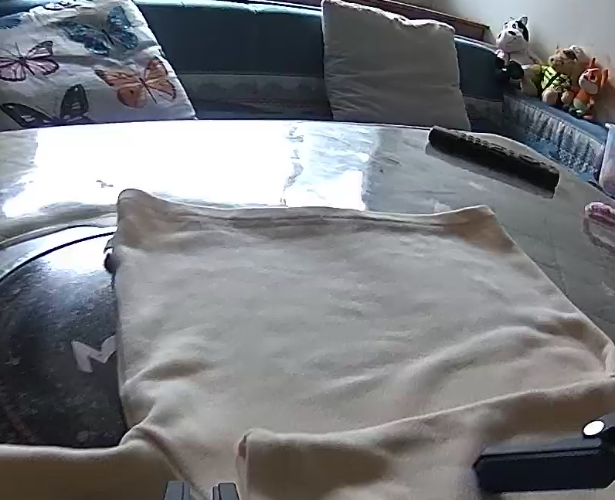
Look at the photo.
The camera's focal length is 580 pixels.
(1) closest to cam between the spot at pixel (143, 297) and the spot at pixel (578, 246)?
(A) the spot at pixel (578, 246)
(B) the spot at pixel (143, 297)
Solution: B
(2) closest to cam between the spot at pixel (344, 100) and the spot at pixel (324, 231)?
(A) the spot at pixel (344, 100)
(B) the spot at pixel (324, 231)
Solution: B
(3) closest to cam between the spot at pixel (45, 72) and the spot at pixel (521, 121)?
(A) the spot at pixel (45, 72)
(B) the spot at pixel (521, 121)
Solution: A
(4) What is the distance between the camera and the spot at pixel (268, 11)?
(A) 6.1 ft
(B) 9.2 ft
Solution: A
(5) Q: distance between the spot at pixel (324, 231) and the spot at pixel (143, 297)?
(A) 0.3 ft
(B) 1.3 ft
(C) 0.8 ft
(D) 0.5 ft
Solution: D
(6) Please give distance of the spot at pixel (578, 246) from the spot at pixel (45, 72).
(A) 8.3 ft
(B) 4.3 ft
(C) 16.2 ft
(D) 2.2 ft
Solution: B
